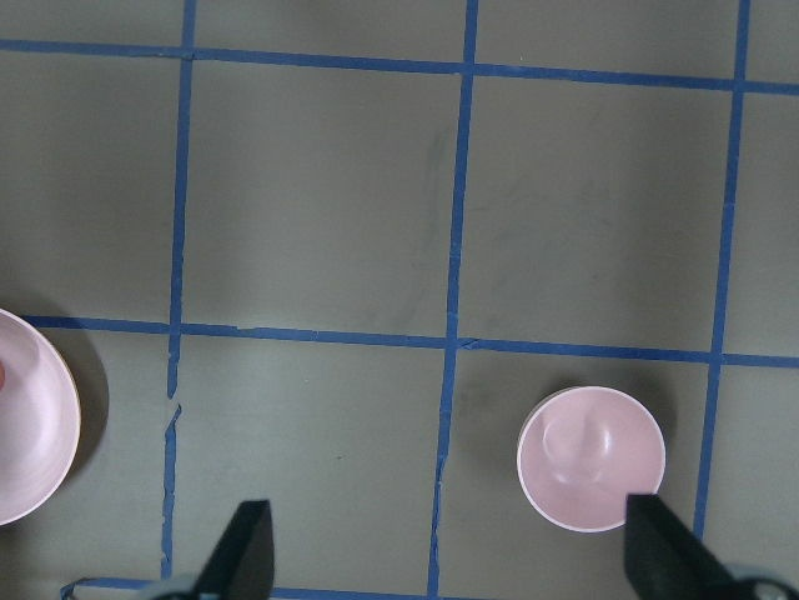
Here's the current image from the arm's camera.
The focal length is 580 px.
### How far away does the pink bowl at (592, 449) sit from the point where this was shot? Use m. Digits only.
0.517

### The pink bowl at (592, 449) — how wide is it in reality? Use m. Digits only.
0.121

